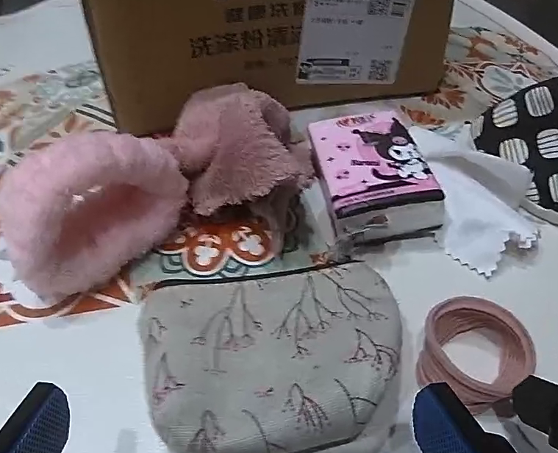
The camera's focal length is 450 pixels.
Question: Estimate the camera's range to pixel (457, 205).
[1] 33.3 centimetres
[2] 51.1 centimetres
[3] 21.8 centimetres
[4] 78.3 centimetres
Answer: 3

Question: Tell me the distance between pixel (457, 205) and pixel (30, 28).
[1] 78.9 centimetres
[2] 54.1 centimetres
[3] 37.1 centimetres
Answer: 2

Question: Along the viewing direction, how far away is pixel (258, 230)?
[1] 21.9 centimetres
[2] 31.6 centimetres
[3] 45.6 centimetres
Answer: 1

Question: Between pixel (142, 384) and pixel (307, 233), which is nearer the lens?
[1] pixel (307, 233)
[2] pixel (142, 384)
Answer: 2

Question: Distance from camera to pixel (165, 448): does it exceed 22 centimetres?
[1] Yes
[2] No
Answer: 2

Question: Does pixel (76, 142) lie farther from the camera than pixel (30, 28)?
[1] No
[2] Yes
Answer: 1

